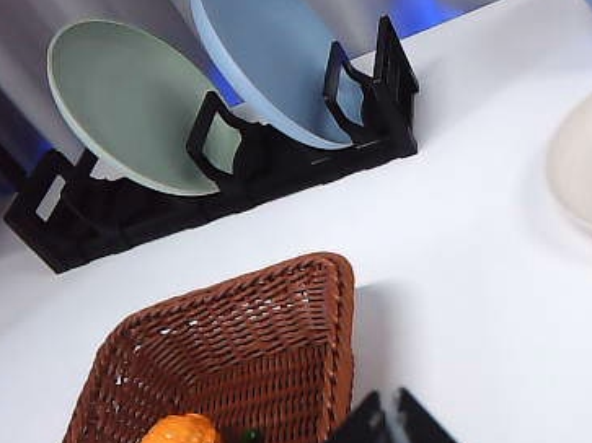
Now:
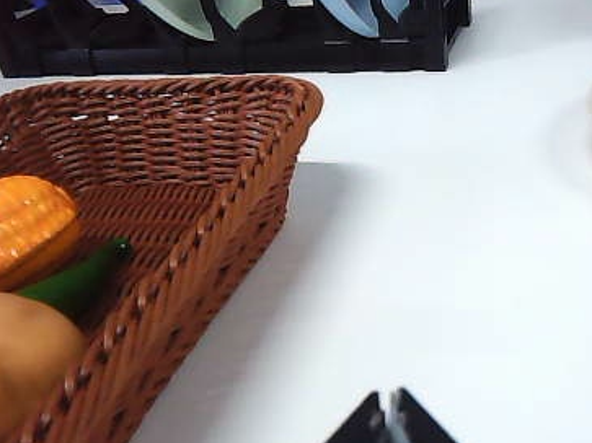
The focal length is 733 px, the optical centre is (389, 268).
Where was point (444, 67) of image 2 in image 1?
[414, 150]
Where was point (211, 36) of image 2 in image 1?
[215, 189]
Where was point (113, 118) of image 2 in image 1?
[193, 323]
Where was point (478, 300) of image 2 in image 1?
[524, 389]
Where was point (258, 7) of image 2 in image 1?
[239, 140]
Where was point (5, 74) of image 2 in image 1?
[57, 271]
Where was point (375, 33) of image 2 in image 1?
[349, 143]
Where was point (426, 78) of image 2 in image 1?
[403, 167]
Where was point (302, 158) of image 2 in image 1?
hidden
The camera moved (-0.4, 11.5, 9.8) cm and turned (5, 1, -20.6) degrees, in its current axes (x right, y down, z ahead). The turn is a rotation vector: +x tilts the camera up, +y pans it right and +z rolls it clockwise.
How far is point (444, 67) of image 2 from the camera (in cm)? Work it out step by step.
Same point in image 1: (414, 150)
Lens distortion: small
Corrected for the turn = (414, 150) rotated by (-5, -1, 20.6) degrees = (429, 227)
Disparity in y = 227 − 67 = 160 px
Pixels from centre = 227 − 268 = -41 px
Depth = (focal length × move down − pixels from centre × move ahead) ÷ disparity = (733 × 11.5 − (-41) × 9.8) ÷ 160 = (8429.5 − (-401.8)) ÷ 160 = 8831.3 ÷ 160 = 55.2 cm
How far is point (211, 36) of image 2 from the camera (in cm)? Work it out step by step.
Same point in image 1: (215, 189)
Lens distortion: small
Corrected for the turn = (215, 189) rotated by (-5, -1, 20.6) degrees = (231, 194)
Disparity in y = 194 − 36 = 158 px
Pixels from centre = 194 − 268 = -74 px
Depth = (focal length × move down − pixels from centre × move ahead) ÷ disparity = (733 × 11.5 − (-74) × 9.8) ÷ 158 = (8429.5 − (-725.2)) ÷ 158 = 9154.7 ÷ 158 = 57.9 cm
